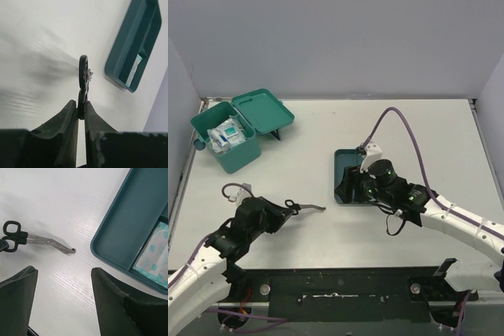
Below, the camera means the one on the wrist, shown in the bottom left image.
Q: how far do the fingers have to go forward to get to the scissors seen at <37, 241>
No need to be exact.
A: 139 millimetres
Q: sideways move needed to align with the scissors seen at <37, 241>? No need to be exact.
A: left 58 millimetres
